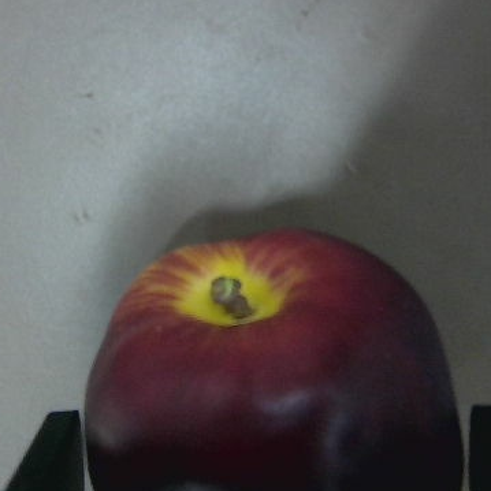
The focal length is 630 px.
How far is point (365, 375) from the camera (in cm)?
11.9
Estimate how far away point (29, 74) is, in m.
0.157
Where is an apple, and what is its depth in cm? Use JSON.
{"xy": [268, 379], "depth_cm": 11.6}
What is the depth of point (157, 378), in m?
0.123
